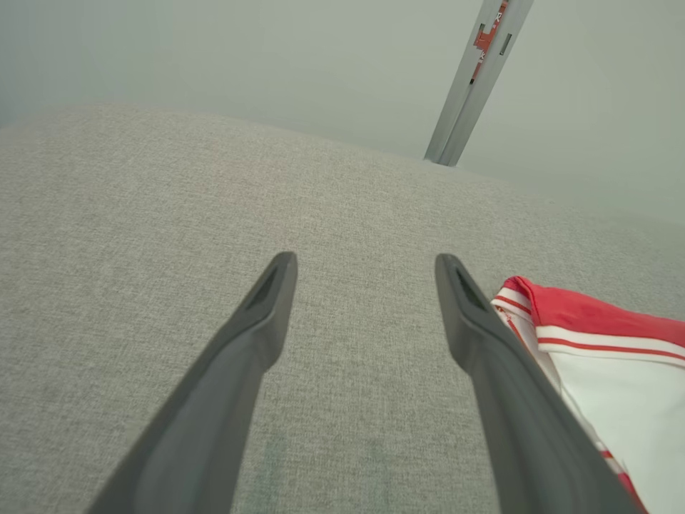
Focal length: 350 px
distance from camera to the spot at column 658, row 293?
[A] 26.0 in
[B] 12.1 in
[C] 5.6 in

[B]

I want to know how far the spot at column 663, row 304 is from the camera.
[A] 11.6 in
[B] 22.8 in
[C] 45.0 in
[D] 5.9 in

[A]

What's the distance from my viewpoint to the spot at column 474, row 133?
[A] 18.5 in
[B] 27.4 in

[B]

What's the z-distance of the spot at column 606, row 361 from the camera?
[A] 8.5 in
[B] 2.4 in
[C] 4.5 in
[D] 15.9 in

[A]

How far does the spot at column 158, row 360 lie from the point of view of this shot?
[A] 7.1 in
[B] 3.6 in
[C] 1.9 in
[D] 1.0 in

[A]

Is the spot at column 242, row 76 farther from the camera than the spot at column 508, row 350, or is it the other way around?
[A] the spot at column 242, row 76
[B] the spot at column 508, row 350

[A]

